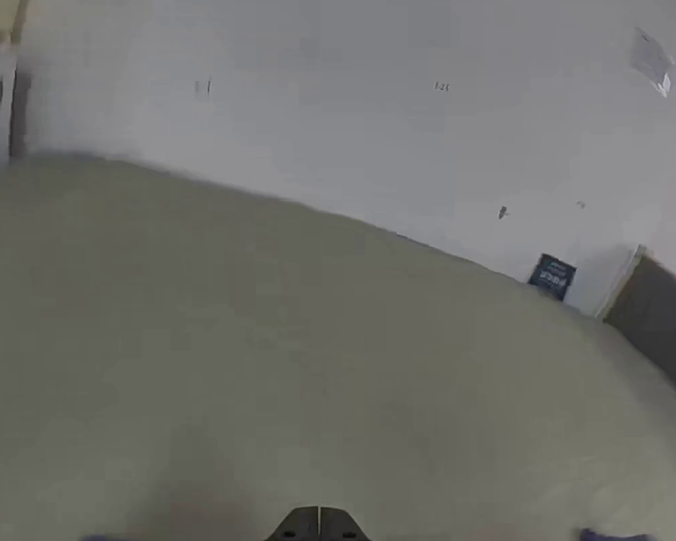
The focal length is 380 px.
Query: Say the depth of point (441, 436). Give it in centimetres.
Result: 37.4 cm or so.
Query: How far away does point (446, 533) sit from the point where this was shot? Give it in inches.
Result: About 10.2 in from the camera.
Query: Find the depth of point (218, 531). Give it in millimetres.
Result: It's roughly 205 mm from the lens.
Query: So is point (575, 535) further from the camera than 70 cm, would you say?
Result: No.
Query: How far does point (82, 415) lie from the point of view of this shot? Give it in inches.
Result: Roughly 9.7 in.
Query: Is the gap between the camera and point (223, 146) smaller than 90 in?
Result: Yes.
